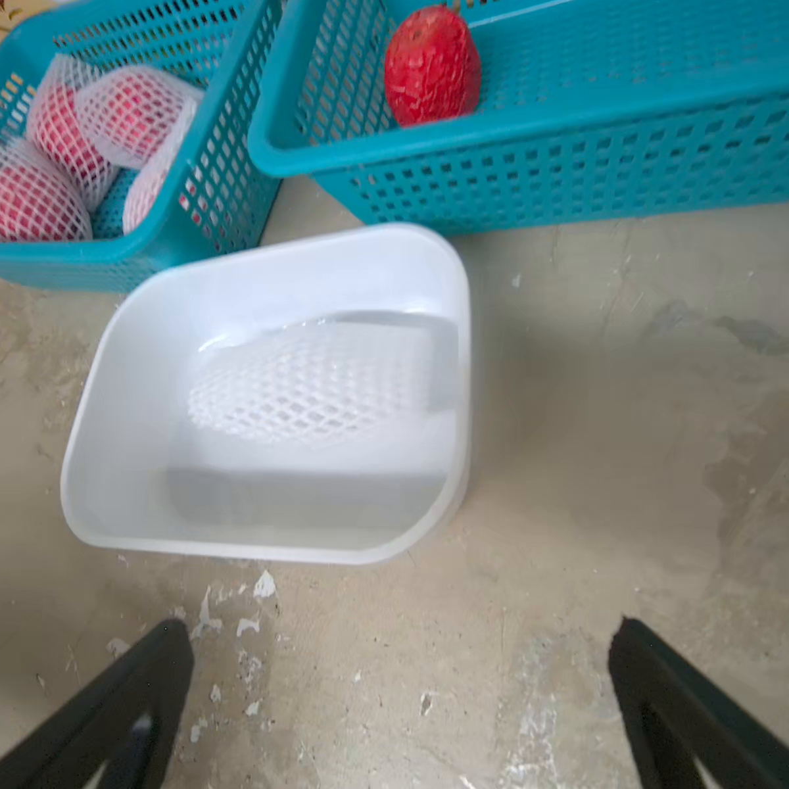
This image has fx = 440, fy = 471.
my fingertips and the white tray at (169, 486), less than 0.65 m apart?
yes

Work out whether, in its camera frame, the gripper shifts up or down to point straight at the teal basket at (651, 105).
up

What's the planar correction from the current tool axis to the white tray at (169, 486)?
left: 0.162 m / down: 0.106 m

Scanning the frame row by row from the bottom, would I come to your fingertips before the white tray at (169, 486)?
yes

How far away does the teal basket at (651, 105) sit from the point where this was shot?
roughly 0.163 m

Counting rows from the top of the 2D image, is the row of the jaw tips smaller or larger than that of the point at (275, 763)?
smaller

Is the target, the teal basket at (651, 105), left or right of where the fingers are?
right

